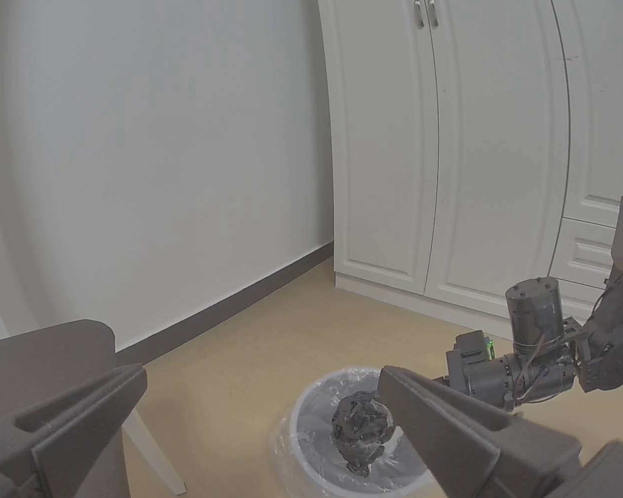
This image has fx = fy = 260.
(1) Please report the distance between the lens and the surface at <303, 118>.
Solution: 1.105 m.
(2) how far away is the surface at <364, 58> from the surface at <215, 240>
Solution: 0.830 m.
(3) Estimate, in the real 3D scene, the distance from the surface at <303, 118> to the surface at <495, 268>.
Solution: 0.971 m.
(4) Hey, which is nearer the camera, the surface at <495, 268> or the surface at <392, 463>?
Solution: The surface at <392, 463>.
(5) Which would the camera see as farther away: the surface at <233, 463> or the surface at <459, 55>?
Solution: The surface at <459, 55>.
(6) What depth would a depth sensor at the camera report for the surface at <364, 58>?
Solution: 0.781 m.
